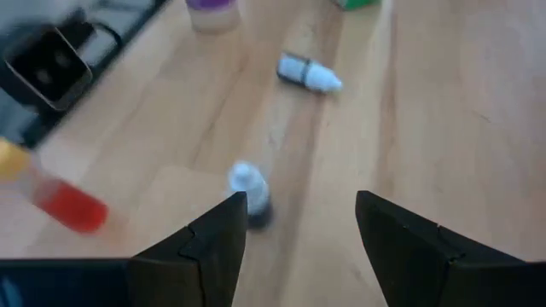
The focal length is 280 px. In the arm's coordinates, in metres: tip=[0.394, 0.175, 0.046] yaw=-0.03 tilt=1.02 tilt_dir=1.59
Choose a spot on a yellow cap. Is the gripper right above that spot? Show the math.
Yellow cap: pixel (14, 154)
Where the gripper would land: (301, 241)
Gap right in the image ≈ -0.112 m
Gap up in the image ≈ 0.015 m
Image right, in the arm's axes = (cos(yaw), sin(yaw)) = (cos(-0.03), sin(-0.03)) = (1.000, -0.030)
Image up, in the arm's axes = (-sin(yaw), cos(yaw)) = (0.030, 1.000)
Move = gap right × image right + gap up × image up = -0.112 × (1.000, -0.030) + 0.015 × (0.030, 1.000) = (-0.112, 0.018) m
New position = tip + move = (0.394, 0.175) + (-0.112, 0.018) = (0.282, 0.193) m
Distance to move = √((-0.112)² + 0.018²) = 0.113 m
Lined up (within 0.02 m)? 0.113 ≥ 0.02, so no
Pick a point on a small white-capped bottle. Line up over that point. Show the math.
Small white-capped bottle: pixel (245, 177)
Where the gripper would land: (301, 241)
Gap right in the image ≈ -0.023 m
Gap up in the image ≈ 0.012 m
Image right, in the arm's axes = (cos(yaw), sin(yaw)) = (cos(-0.03), sin(-0.03)) = (1.000, -0.030)
Image up, in the arm's axes = (-sin(yaw), cos(yaw)) = (0.030, 1.000)
Move = gap right × image right + gap up × image up = -0.023 × (1.000, -0.030) + 0.012 × (0.030, 1.000) = (-0.023, 0.013) m
New position = tip + move = (0.394, 0.175) + (-0.023, 0.013) = (0.371, 0.188) m
Distance to move = √((-0.023)² + 0.013²) = 0.026 m
Lined up to begin with (within 0.02 m)? 0.026 ≥ 0.02, so no
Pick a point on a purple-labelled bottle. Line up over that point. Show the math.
Purple-labelled bottle: pixel (213, 13)
Where the gripper would land: (301, 241)
Gap right in the image ≈ -0.065 m
Gap up in the image ≈ 0.193 m
Image right, in the arm's axes = (cos(yaw), sin(yaw)) = (cos(-0.03), sin(-0.03)) = (1.000, -0.030)
Image up, in the arm's axes = (-sin(yaw), cos(yaw)) = (0.030, 1.000)
Move = gap right × image right + gap up × image up = -0.065 × (1.000, -0.030) + 0.193 × (0.030, 1.000) = (-0.059, 0.195) m
New position = tip + move = (0.394, 0.175) + (-0.059, 0.195) = (0.335, 0.370) m
Distance to move = √((-0.059)² + 0.195²) = 0.204 m
Lined up to begin with (within 0.02 m)? 0.204 ≥ 0.02, so no
